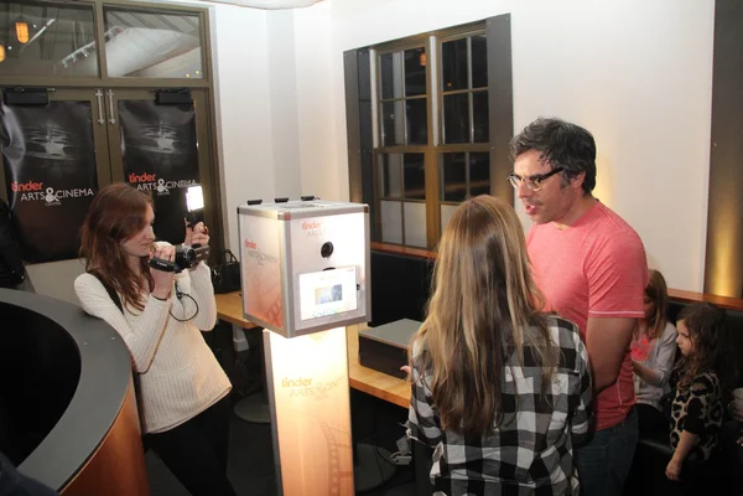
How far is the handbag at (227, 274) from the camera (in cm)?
496.1
